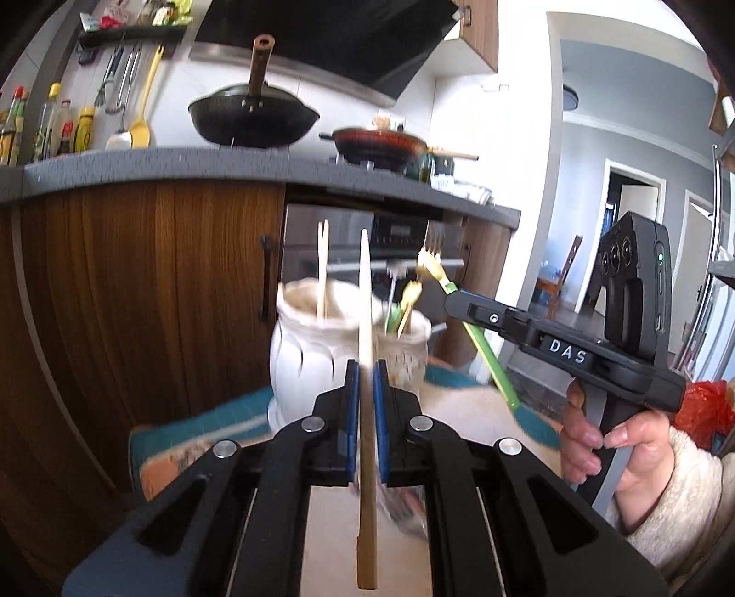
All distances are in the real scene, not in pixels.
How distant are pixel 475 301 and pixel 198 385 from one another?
1.617 feet

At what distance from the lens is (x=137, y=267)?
31.5cm

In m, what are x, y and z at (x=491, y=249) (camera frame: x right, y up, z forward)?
(0.500, 0.203, 1.019)

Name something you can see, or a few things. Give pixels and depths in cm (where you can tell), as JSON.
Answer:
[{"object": "counter", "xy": [152, 167], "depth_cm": 26.0}, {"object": "white jar", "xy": [299, 354], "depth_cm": 19.9}, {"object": "chopstick", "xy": [366, 293]}]

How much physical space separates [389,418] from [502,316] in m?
0.116

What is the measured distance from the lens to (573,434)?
13.1 centimetres

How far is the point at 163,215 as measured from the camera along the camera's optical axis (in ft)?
1.041

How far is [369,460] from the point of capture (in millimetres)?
103

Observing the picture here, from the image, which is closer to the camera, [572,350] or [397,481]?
[397,481]

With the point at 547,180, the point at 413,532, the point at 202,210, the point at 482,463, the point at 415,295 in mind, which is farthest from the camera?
the point at 547,180

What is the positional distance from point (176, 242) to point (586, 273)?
393.3 centimetres

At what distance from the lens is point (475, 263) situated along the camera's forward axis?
3.141 feet

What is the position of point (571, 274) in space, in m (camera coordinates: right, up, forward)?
(2.670, 0.341, 2.909)

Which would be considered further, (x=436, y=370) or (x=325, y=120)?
(x=325, y=120)

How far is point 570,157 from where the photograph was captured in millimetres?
2569

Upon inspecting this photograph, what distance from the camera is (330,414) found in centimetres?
8.5

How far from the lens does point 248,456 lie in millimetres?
67

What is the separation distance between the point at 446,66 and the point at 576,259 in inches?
117.21
